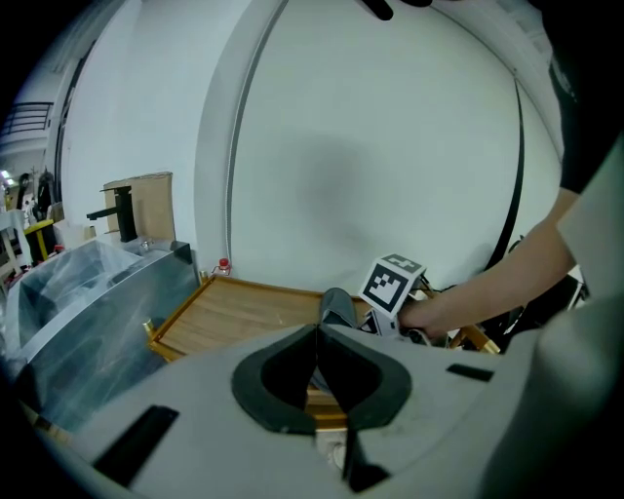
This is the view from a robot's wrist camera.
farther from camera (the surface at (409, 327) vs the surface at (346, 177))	surface at (346, 177)
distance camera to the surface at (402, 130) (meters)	0.42
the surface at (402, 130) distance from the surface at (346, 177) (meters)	0.31
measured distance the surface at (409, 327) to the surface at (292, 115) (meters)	0.65
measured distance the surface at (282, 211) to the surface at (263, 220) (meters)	0.08
